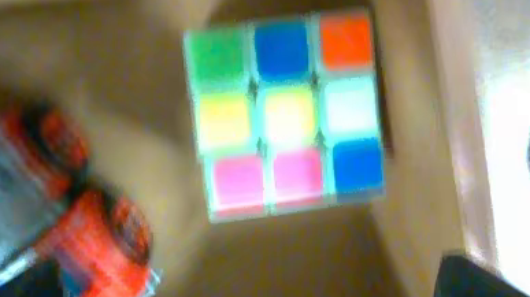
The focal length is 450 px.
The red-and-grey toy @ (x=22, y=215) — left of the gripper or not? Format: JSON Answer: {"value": true}
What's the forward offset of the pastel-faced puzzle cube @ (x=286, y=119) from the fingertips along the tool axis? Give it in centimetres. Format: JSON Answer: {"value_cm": 4.8}
